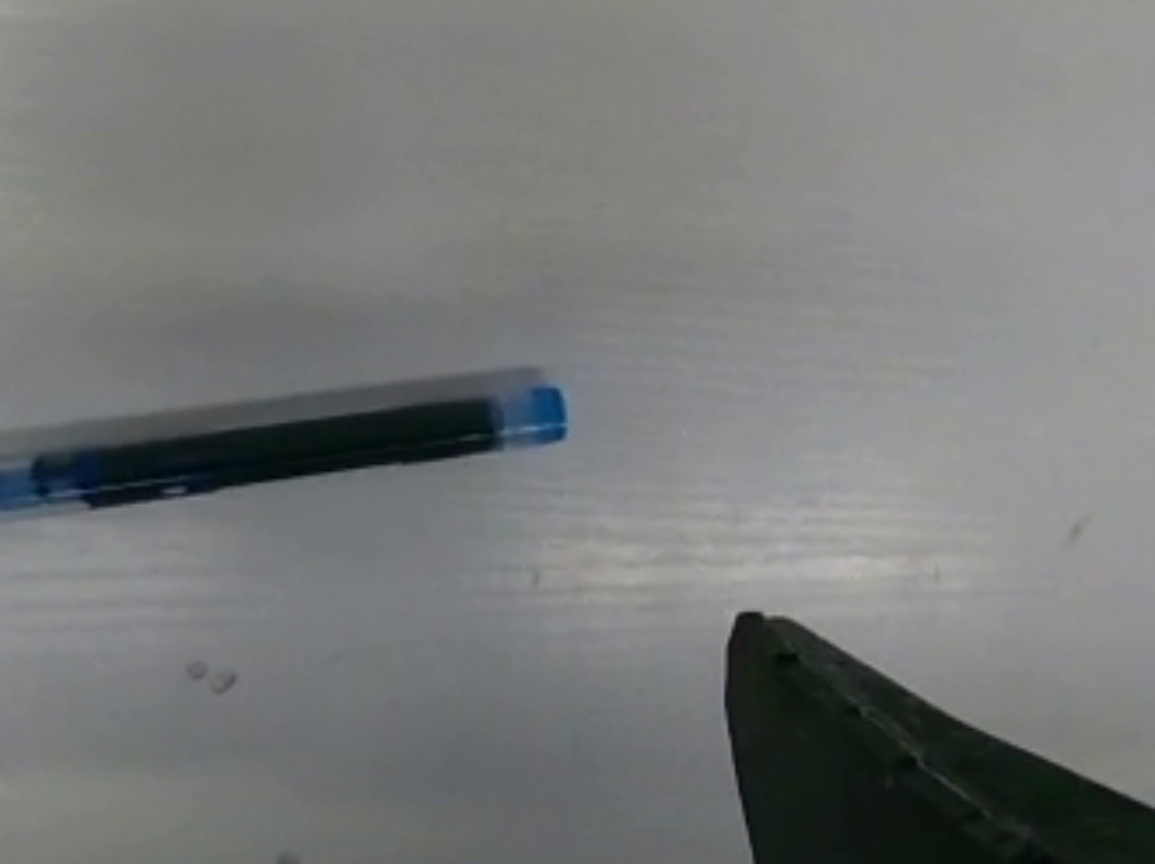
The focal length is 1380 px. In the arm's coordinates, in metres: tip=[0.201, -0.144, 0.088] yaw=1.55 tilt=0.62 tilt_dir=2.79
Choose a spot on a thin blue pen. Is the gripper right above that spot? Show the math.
Thin blue pen: at (124, 463)
Going straight down, the gripper lands at: (262, 452)
Error right in the picture ~ -0.021 m
Error up in the picture ~ -0.001 m
Picture right, in the arm's axes = (cos(yaw), sin(yaw)) = (cos(1.55), sin(1.55)) = (0.021, 1.000)
Picture up, in the arm's axes = (-sin(yaw), cos(yaw)) = (-1.000, 0.021)
Move = error right * picture right + error up * picture up = -0.021 * (0.021, 1.000) + (-0.001) * (-1.000, 0.021) = (0.001, -0.021) m
Target = tip + move = (0.201, -0.144) + (0.001, -0.021) = (0.202, -0.165) m
Length of the move = sqrt(0.001**2 + (-0.021)**2) = 0.021 m
Lined up (within 0.02 m)? 0.021 >= 0.02, so no
